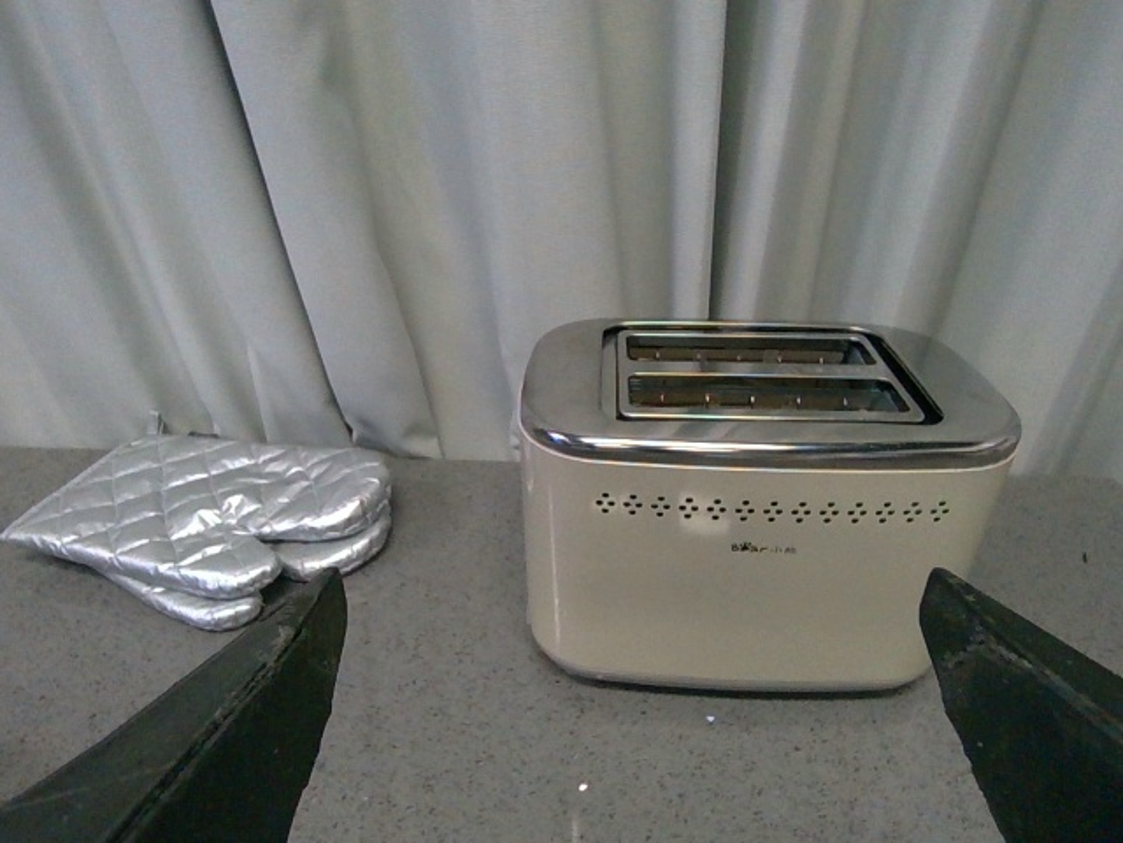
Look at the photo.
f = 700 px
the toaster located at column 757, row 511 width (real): 23.1 centimeters
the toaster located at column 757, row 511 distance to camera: 33.4 centimeters
